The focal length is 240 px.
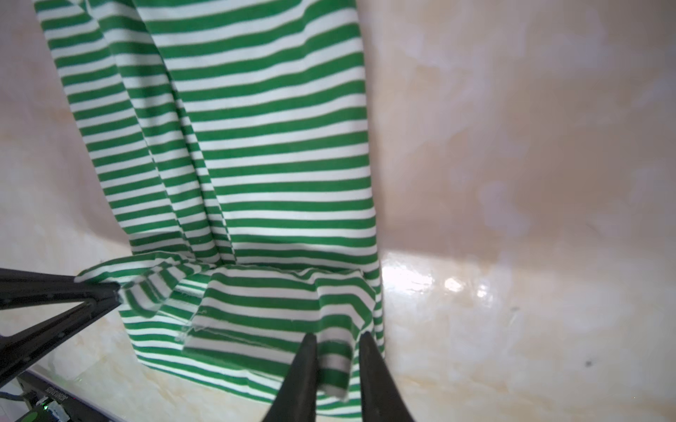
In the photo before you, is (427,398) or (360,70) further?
(427,398)

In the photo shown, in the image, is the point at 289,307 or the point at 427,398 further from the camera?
the point at 427,398

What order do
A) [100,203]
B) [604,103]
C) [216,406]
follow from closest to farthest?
[604,103] < [100,203] < [216,406]

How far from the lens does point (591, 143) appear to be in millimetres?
87

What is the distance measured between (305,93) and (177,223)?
116mm

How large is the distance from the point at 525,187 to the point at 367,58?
0.08m

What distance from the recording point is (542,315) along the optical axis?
0.360ft

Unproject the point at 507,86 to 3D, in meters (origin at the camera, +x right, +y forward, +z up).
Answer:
(0.066, 0.091, 0.044)

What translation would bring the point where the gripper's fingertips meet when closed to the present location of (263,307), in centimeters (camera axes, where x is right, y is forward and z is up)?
(-3.5, 2.4, 0.5)

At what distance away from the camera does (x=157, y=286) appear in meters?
0.14

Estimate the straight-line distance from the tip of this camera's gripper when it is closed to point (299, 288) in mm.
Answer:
35

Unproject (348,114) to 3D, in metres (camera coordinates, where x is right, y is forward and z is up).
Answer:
(0.005, 0.105, 0.040)

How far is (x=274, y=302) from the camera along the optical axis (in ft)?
0.39

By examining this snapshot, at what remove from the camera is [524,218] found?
0.331 ft

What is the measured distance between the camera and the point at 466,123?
0.10 metres

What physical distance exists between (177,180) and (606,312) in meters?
0.22

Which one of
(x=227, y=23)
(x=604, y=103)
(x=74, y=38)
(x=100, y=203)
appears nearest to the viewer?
(x=604, y=103)

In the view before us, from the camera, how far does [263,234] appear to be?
0.439 feet

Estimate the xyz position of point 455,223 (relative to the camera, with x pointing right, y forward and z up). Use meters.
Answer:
(0.056, 0.110, -0.006)

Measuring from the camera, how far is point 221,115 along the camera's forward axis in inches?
4.76

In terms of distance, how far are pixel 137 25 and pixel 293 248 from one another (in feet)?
0.43

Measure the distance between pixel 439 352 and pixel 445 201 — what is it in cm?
8.2

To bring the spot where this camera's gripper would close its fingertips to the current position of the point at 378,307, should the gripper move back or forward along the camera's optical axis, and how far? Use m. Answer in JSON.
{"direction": "forward", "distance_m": 0.039}

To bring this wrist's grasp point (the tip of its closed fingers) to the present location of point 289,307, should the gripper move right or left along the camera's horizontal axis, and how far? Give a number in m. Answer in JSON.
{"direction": "left", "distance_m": 0.022}

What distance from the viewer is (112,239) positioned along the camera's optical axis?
0.20 metres

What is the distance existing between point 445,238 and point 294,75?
3.93 inches
